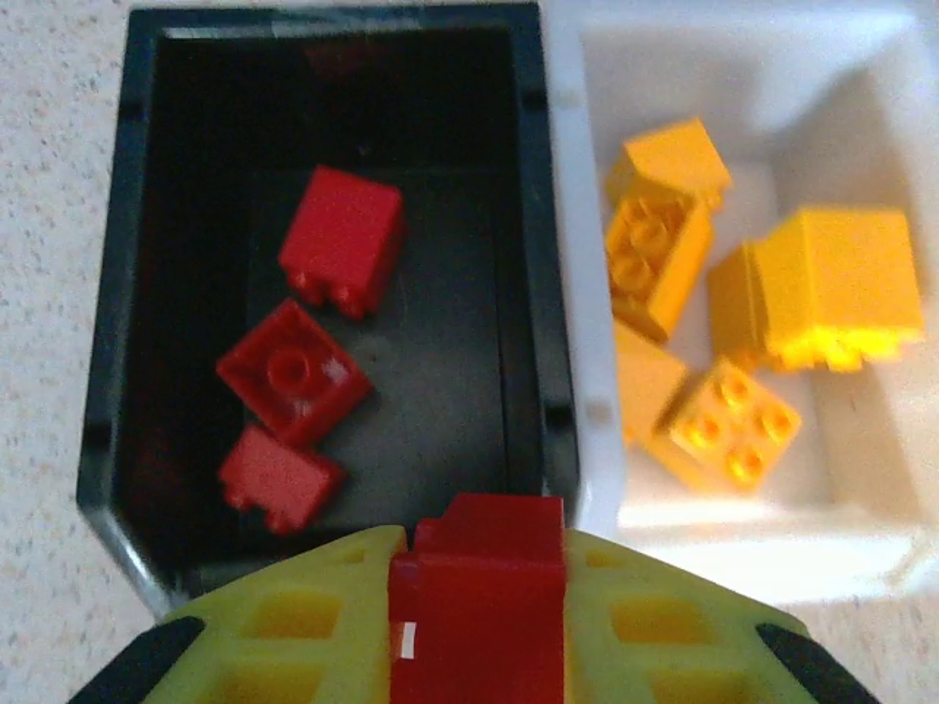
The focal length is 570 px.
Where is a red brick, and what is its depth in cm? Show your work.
Position in the image: (477, 587)
Edges: (389, 599), (564, 599)
Size in pixels = 564 - 389 = 175 px
Actual size ≈ 2.1 cm
Depth = focal length * actual size / size in pixels = 570 * 2.1 / 175 = 6.8 cm
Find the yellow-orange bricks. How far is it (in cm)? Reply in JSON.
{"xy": [822, 286], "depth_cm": 16.3}
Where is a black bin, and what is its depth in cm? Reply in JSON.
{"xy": [536, 220], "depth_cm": 15.2}
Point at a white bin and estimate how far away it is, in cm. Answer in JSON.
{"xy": [734, 565], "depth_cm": 16.9}
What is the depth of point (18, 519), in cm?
20.7
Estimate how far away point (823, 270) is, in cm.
16.4
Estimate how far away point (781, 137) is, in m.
0.226
